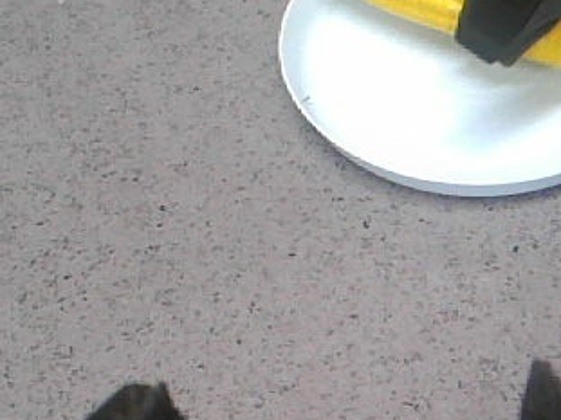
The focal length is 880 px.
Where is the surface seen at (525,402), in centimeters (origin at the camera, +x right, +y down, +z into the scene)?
(3.3, 2.6, 11.8)

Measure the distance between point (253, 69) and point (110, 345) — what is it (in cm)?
15.4

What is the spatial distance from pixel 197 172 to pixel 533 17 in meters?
0.159

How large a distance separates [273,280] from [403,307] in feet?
0.176

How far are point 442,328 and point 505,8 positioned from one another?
0.119m

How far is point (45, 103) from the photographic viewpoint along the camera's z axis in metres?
0.437

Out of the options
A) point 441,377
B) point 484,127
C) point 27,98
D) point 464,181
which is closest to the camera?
point 441,377

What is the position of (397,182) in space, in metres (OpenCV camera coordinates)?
(0.048, -0.011, 0.361)

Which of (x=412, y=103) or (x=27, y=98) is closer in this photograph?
(x=412, y=103)

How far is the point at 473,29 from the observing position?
1.073 feet

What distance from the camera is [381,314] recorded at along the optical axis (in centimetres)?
33.5

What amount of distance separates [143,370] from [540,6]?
19.7cm

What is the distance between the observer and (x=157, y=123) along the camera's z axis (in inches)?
16.44

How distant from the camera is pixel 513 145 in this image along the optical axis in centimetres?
36.9

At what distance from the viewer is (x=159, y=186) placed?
1.291 feet

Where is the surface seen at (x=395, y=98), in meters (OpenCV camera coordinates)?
(0.052, -0.050, 0.396)

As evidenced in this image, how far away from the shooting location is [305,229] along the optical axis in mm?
366

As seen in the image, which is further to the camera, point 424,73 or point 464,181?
point 424,73

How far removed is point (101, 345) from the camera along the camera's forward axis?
1.141 feet

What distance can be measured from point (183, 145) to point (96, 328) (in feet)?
0.318

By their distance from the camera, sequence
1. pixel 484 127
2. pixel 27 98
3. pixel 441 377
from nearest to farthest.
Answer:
pixel 441 377 < pixel 484 127 < pixel 27 98

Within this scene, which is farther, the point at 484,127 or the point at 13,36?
the point at 13,36

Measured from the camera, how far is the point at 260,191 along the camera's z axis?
0.382m
